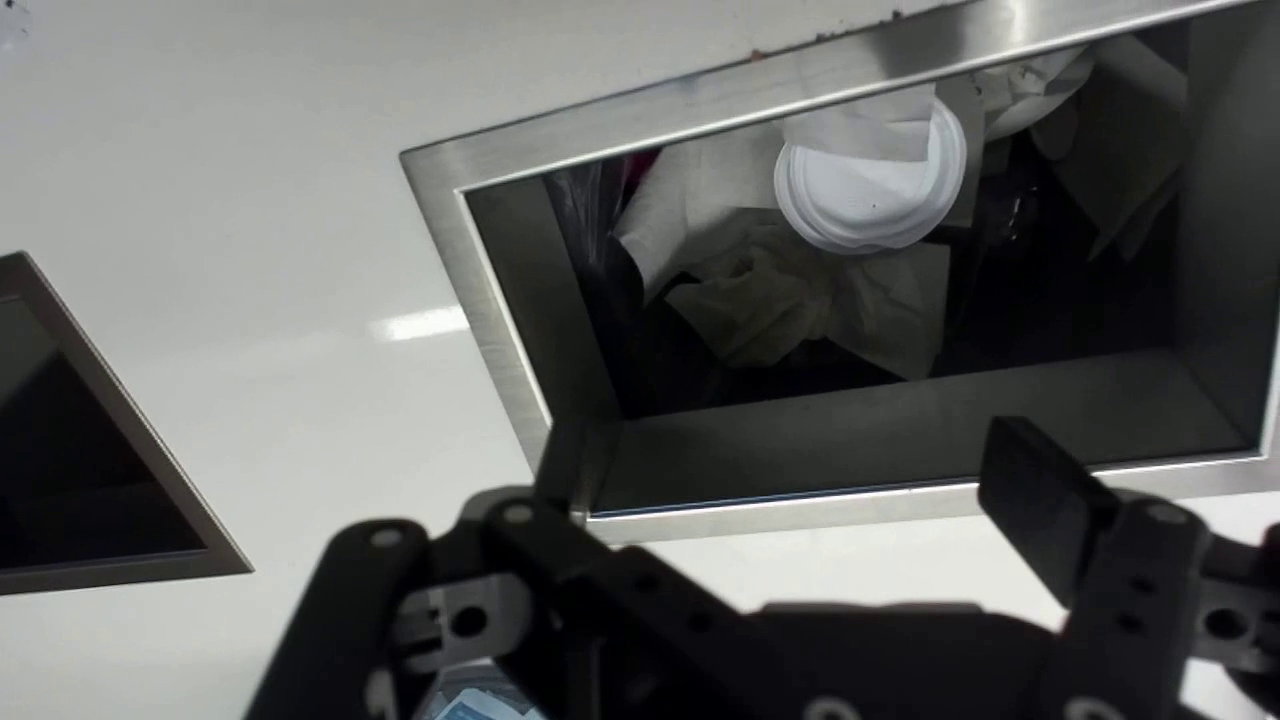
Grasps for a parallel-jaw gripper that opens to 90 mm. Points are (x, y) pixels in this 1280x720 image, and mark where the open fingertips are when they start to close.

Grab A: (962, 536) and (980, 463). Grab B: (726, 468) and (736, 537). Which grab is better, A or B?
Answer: B

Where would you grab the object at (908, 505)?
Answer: [[767, 463], [783, 536]]

